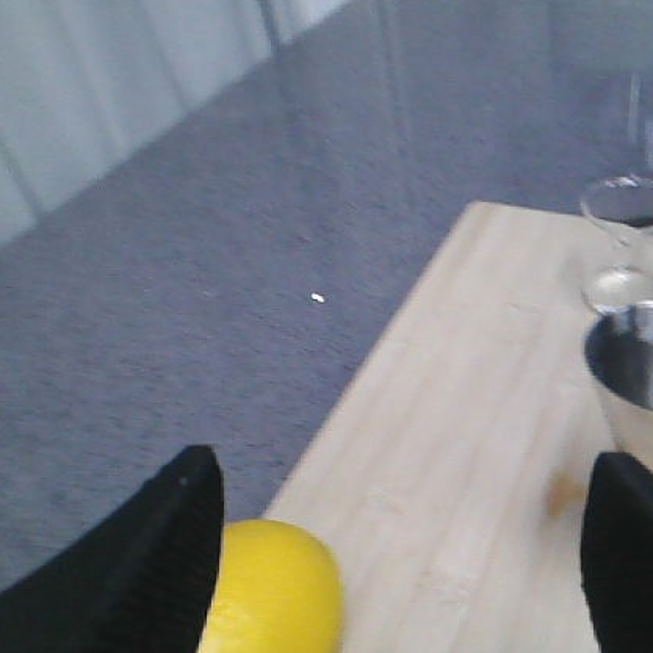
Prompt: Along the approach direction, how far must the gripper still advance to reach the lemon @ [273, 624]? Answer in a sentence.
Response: Projected onto the approach axis, the distance from the fingertips to the lemon @ [273, 624] comes to 9.4 centimetres.

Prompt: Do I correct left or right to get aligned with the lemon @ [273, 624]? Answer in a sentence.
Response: Aligning the TCP with the lemon @ [273, 624] requires a shift to the left.

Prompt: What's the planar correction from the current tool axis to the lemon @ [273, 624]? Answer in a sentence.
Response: It's 4.0 centimetres left and 11.3 centimetres down in the gripper's frame.

